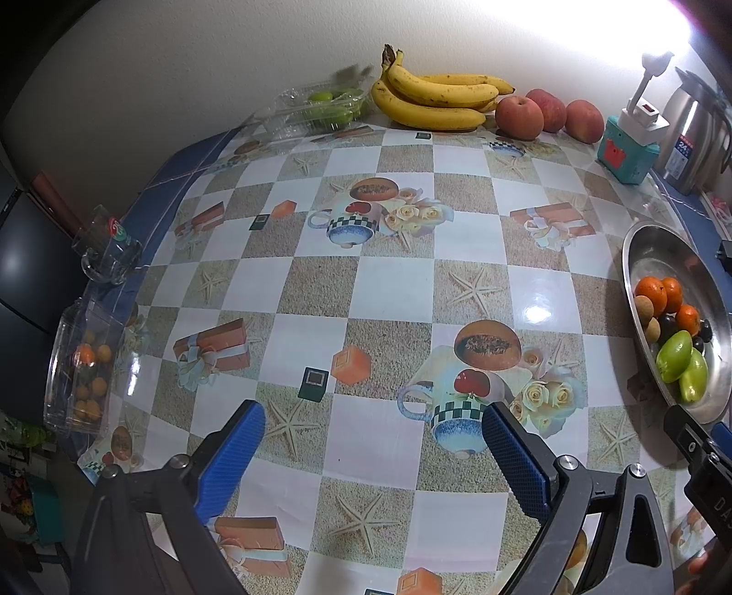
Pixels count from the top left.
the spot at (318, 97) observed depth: 14.5 in
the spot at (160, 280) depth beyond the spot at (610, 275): 3.4 in
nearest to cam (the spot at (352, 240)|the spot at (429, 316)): the spot at (429, 316)
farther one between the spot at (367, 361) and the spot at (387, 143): the spot at (387, 143)
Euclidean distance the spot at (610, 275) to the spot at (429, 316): 7.8 in
